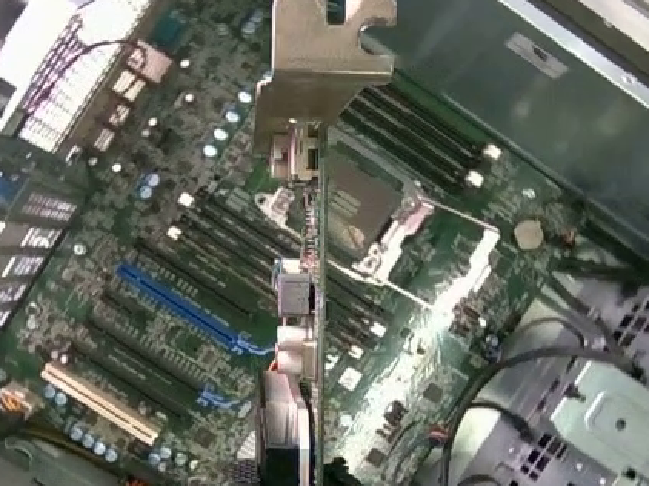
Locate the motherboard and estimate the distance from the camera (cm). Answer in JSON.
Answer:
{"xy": [79, 334], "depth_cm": 38.4}

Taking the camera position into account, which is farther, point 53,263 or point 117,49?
point 53,263

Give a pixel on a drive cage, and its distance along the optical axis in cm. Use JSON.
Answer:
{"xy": [609, 443], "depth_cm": 34.2}

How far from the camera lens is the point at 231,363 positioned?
15.57 inches

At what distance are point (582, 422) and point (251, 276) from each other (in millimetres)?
213

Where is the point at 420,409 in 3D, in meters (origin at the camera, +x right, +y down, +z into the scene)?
(0.065, 0.114, 0.411)

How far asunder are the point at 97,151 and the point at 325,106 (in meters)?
0.280

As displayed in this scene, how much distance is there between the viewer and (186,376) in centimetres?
39.1

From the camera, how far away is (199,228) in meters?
0.391

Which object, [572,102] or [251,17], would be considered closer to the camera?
[572,102]

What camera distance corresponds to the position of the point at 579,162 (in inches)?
15.04

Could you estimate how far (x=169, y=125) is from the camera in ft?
1.291

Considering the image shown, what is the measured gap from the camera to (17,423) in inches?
13.08

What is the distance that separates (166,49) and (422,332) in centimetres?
24.9

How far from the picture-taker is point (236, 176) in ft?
1.305

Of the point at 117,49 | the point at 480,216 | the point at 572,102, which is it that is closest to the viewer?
the point at 572,102

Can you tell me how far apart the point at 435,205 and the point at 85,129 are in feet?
0.730

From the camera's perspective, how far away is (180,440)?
389 mm

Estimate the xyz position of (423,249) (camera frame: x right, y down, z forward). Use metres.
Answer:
(0.065, 0.005, 0.413)

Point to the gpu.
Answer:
(294, 382)
